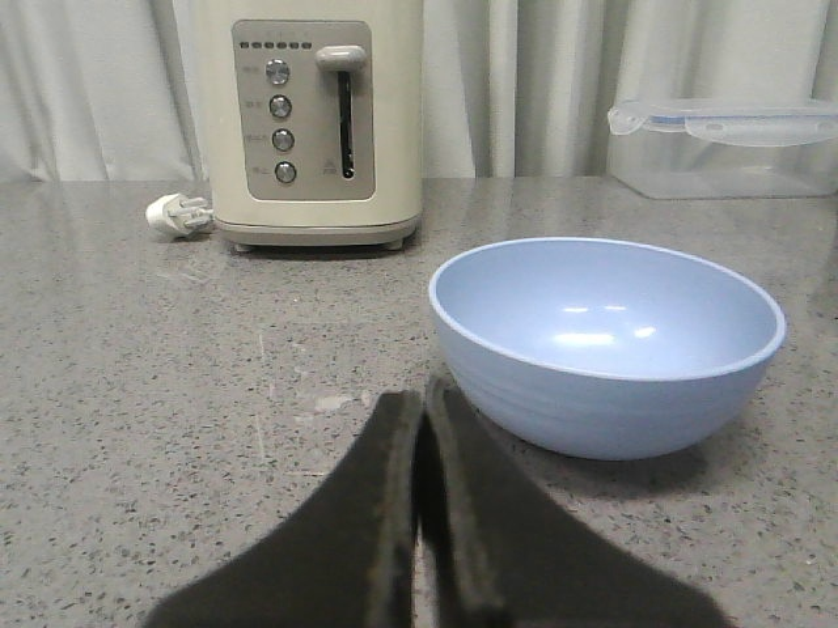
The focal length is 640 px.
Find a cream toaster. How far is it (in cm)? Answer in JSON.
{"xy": [312, 121], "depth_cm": 40.5}
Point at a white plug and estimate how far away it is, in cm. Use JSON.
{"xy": [177, 213], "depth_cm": 47.4}
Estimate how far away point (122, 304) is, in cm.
38.2
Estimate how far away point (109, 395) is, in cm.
28.9
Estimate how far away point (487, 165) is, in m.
0.701
